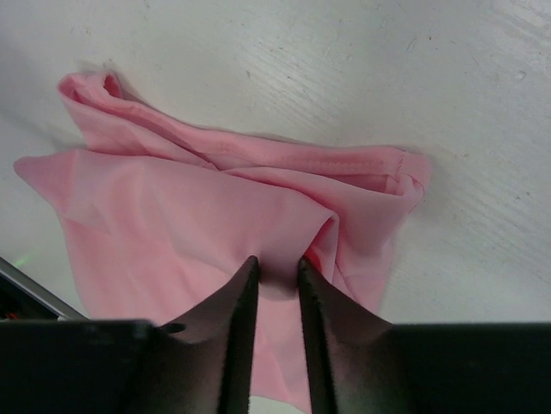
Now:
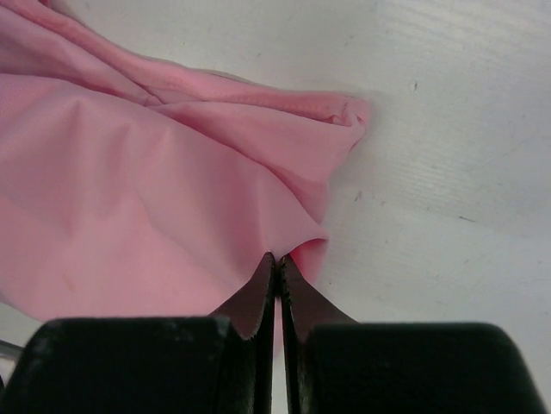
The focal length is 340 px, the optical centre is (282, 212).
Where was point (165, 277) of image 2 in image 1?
hidden
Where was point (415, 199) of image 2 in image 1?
hidden
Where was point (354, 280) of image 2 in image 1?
hidden
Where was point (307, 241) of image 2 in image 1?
moved
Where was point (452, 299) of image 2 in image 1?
out of view
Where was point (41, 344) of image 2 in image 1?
on the gripper
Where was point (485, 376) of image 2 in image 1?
on the gripper
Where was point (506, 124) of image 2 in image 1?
out of view
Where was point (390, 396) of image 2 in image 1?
on the gripper
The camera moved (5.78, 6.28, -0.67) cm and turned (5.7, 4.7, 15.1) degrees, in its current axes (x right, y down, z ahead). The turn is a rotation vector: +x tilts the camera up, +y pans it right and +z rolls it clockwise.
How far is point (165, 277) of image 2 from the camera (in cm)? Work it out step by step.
Match in image 1: hidden, so can't triangulate
Depth ≈ 21.0 cm
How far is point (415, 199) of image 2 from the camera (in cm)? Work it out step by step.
Match in image 1: hidden, so can't triangulate
Depth ≈ 19.0 cm
